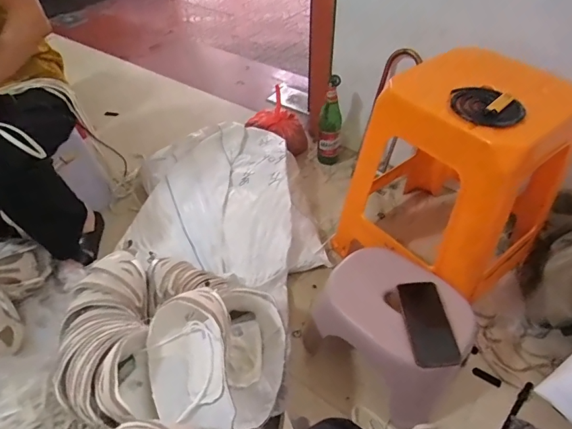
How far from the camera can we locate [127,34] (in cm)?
198.5

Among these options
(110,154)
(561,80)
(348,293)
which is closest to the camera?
(348,293)

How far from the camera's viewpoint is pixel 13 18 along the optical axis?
81.7 cm

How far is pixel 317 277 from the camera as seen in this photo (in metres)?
1.031

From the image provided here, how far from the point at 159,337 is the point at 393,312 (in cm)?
42.6

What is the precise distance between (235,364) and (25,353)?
514 mm

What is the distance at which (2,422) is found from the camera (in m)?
0.757

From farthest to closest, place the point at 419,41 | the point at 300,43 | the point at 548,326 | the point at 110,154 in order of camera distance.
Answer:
the point at 300,43 → the point at 110,154 → the point at 419,41 → the point at 548,326

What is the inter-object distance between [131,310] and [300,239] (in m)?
0.445

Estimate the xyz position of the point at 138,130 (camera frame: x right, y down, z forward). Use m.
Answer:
(-0.565, -0.321, 1.576)

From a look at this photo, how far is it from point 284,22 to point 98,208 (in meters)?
1.574

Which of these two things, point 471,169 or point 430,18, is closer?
point 471,169

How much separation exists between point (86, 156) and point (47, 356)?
0.569m

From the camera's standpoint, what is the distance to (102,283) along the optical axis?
2.631 feet

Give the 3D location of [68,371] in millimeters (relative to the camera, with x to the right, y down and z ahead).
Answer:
(-368, 266, 698)

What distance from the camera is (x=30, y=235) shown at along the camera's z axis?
100.5 cm

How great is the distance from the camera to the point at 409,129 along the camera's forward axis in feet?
2.477

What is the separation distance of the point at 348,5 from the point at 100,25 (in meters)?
1.482

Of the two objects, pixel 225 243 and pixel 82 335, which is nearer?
pixel 82 335

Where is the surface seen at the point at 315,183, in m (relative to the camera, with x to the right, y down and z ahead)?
(0.097, -0.103, 1.363)

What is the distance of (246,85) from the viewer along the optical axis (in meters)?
1.968

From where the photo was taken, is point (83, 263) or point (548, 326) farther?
point (83, 263)

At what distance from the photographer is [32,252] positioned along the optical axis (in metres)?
1.021
